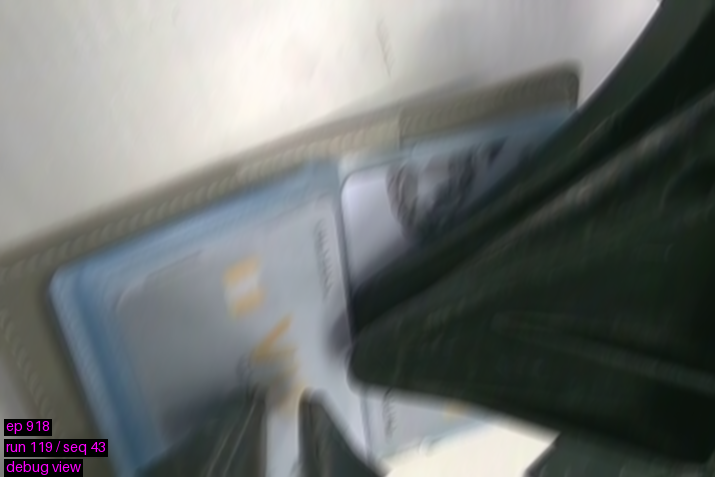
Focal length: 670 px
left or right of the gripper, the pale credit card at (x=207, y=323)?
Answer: Relative to my fingers, the pale credit card at (x=207, y=323) is on my left.
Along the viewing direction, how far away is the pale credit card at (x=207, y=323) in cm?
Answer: The pale credit card at (x=207, y=323) sits 14.4 centimeters from the camera.
